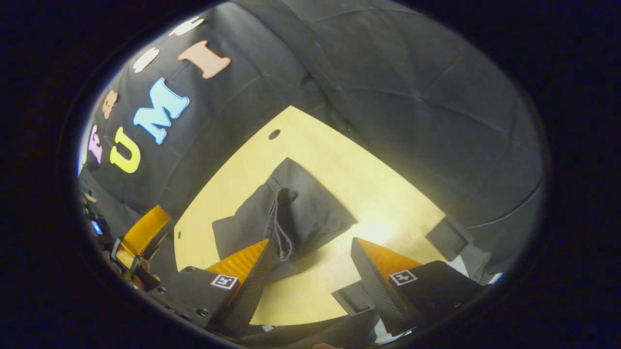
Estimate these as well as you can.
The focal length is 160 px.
**Could you check if pixel (x=293, y=185) is closer to the camera than 0.21 meters?
[a] Yes
[b] No**
b

**Can you tell how far pixel (x=310, y=239) is from the camera?
[a] 0.079 meters
[b] 0.043 meters
[c] 0.263 meters
[d] 0.144 meters**
c

**Is pixel (x=210, y=86) less than 0.89 meters out from the lens?
[a] No
[b] Yes**
b

**I want to know how far pixel (x=293, y=198) is from the camera.
[a] 0.294 meters
[b] 0.173 meters
[c] 0.497 meters
[d] 0.842 meters**
a

**Could you check which is nearer to the camera, pixel (x=268, y=247) or pixel (x=341, y=198)?
[a] pixel (x=341, y=198)
[b] pixel (x=268, y=247)**
b

**Camera distance of pixel (x=218, y=87)?
[a] 0.201 meters
[b] 0.393 meters**
b

